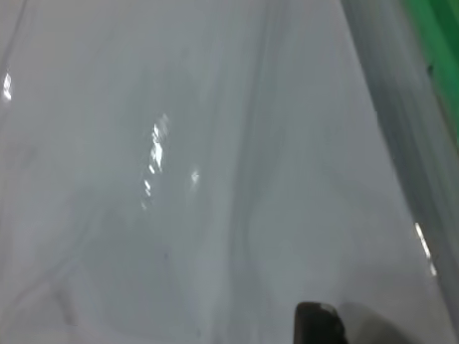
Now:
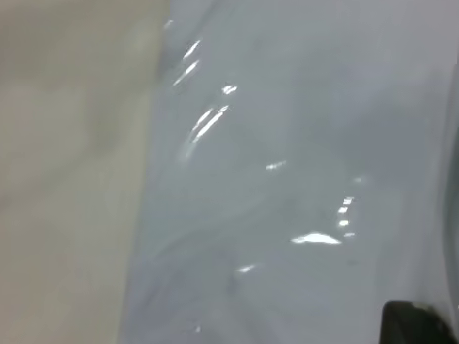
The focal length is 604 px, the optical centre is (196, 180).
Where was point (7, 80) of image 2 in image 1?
out of view
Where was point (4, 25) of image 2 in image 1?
out of view
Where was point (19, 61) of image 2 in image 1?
out of view
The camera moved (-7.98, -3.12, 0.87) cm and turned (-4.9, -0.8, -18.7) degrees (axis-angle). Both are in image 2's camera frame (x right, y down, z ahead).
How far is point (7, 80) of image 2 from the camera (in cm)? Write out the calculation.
In image 1: out of view, so can't triangulate
Estimated depth ≈ 41.4 cm
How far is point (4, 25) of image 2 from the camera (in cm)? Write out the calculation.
In image 1: out of view, so can't triangulate
Estimated depth ≈ 43.8 cm
